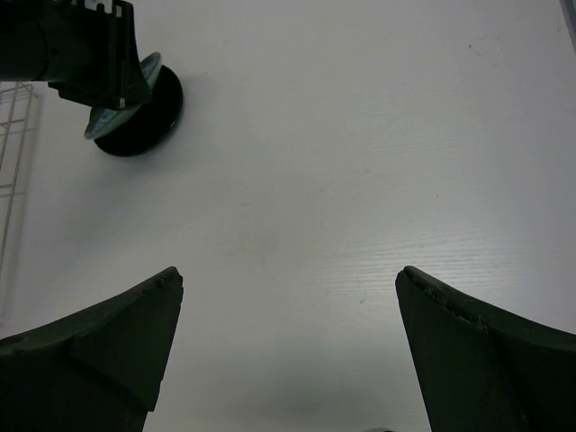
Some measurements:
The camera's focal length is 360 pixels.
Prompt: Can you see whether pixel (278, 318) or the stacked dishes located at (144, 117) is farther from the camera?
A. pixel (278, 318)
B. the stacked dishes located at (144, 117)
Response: B.

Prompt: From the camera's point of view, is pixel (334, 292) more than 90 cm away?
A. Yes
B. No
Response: B.

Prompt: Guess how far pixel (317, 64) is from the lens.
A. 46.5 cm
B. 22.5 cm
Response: A.

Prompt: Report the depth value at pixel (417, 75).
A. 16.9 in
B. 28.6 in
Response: A.

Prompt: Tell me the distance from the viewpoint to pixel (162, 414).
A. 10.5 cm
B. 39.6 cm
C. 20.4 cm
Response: B.

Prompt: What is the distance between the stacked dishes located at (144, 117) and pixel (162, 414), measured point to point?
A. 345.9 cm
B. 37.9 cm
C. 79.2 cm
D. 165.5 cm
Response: B.

